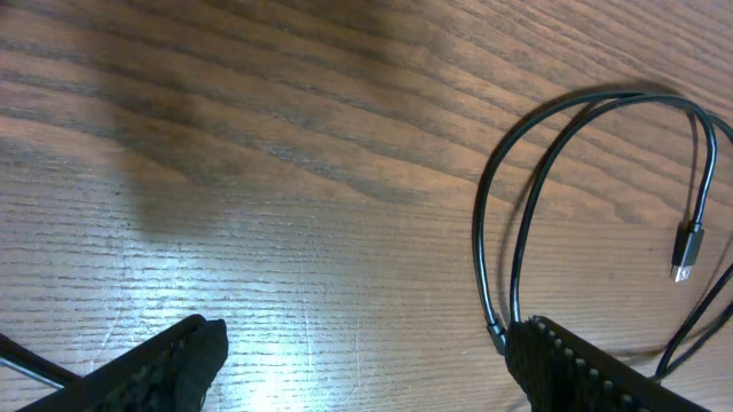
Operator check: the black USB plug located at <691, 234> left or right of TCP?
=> Hmm, right.
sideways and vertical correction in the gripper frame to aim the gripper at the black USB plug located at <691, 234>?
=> It's 22.4 centimetres to the right and 5.7 centimetres down in the gripper's frame.
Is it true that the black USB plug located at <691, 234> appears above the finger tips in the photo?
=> Yes.
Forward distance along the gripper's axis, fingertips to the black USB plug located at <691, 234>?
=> 15.1 centimetres from the fingertips.
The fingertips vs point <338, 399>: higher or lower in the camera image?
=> The fingertips are higher in the camera image.
